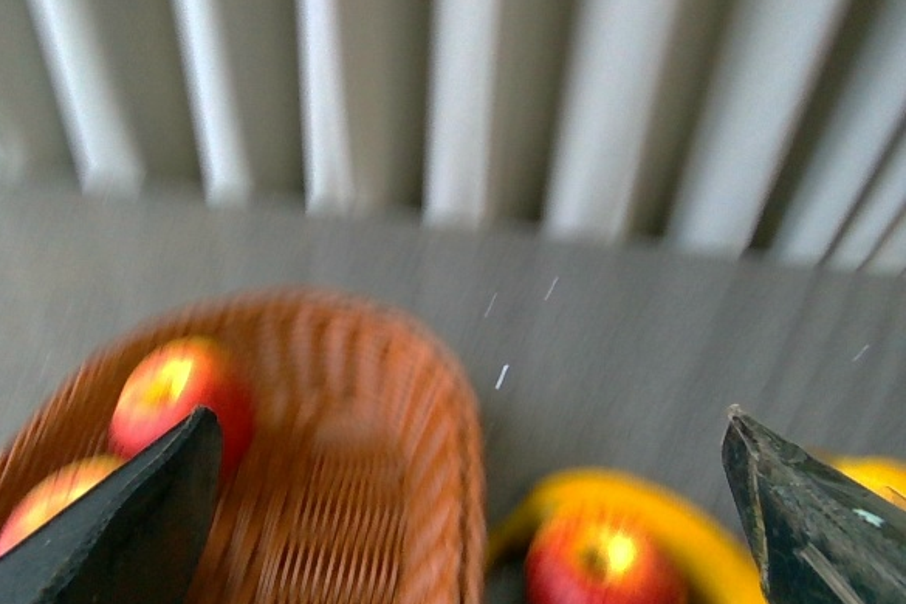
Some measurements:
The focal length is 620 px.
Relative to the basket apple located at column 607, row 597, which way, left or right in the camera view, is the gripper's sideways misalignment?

left

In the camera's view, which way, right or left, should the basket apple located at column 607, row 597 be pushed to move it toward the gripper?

left

